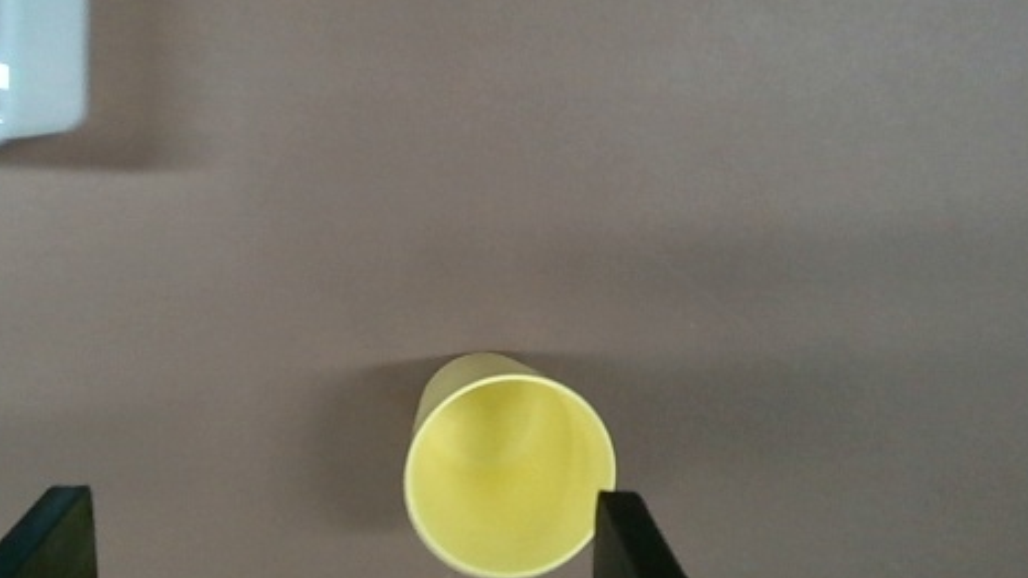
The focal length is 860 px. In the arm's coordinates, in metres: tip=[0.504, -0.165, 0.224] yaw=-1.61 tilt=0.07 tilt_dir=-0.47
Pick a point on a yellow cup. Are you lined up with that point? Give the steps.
Yellow cup: at (510, 462)
Where the gripper would land: (362, 343)
Offset right in the image ≈ 0.066 m
Offset up in the image ≈ -0.052 m
Image right, in the arm's axes = (cos(yaw), sin(yaw)) = (cos(-1.61), sin(-1.61)) = (-0.039, -0.999)
Image up, in the arm's axes = (-sin(yaw), cos(yaw)) = (0.999, -0.039)
Move = offset right × image right + offset up × image up = 0.066 × (-0.039, -0.999) + (-0.052) × (0.999, -0.039) = (-0.055, -0.064) m
Target = tip + move = (0.504, -0.165) + (-0.055, -0.064) = (0.449, -0.229) m
Distance to move = √((-0.055)² + (-0.064)²) = 0.084 m
Lined up (within 0.02 m)? 0.084 ≥ 0.02, so no
